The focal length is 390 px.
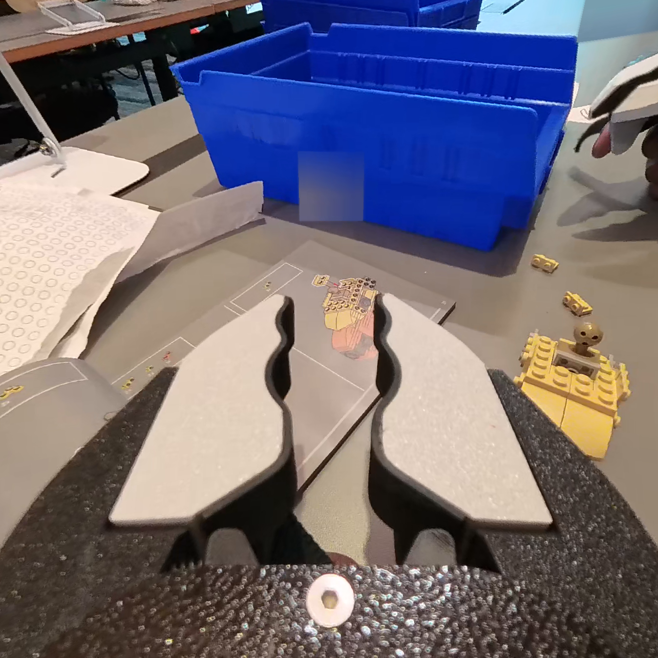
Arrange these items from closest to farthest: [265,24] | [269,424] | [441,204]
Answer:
[269,424], [441,204], [265,24]

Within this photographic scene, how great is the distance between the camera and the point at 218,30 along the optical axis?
6.838ft

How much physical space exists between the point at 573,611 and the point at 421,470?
0.089 ft

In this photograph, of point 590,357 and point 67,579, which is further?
point 590,357

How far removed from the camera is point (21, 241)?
0.849 ft

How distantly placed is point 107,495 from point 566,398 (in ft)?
0.500

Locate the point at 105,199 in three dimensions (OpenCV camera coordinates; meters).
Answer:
(-0.183, -0.106, 0.326)

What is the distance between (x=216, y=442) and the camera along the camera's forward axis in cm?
7.4

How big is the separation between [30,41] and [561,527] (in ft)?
6.263

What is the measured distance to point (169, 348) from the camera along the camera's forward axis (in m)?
0.238

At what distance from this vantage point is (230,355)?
0.097 m

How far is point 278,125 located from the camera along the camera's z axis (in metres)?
0.307

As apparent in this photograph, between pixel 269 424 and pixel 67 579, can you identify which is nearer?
pixel 67 579

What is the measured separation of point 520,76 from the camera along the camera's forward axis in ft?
1.215

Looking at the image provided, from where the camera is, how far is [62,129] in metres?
1.745

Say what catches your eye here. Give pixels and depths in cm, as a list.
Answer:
- open instruction booklet (313, 350): 23.2 cm
- tan lego model (575, 386): 15.1 cm

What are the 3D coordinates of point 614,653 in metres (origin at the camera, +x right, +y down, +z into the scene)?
(0.033, 0.037, 0.044)

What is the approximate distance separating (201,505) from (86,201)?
32.8 cm
